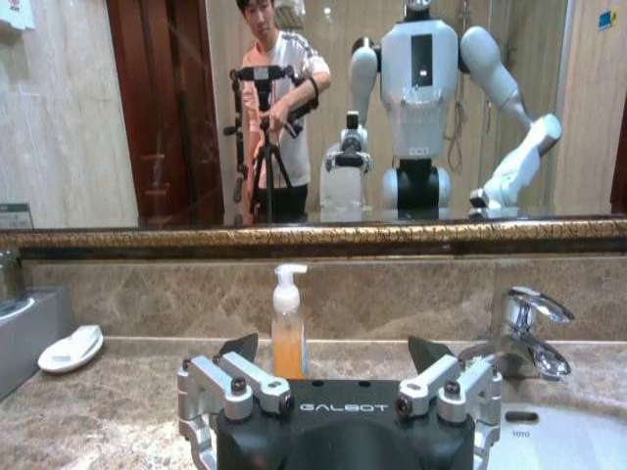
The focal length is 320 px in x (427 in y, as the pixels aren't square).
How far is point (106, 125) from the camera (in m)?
1.083
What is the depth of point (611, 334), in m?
0.540
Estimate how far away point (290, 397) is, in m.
0.122
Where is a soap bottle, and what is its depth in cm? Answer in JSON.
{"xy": [286, 328], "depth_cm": 48.2}
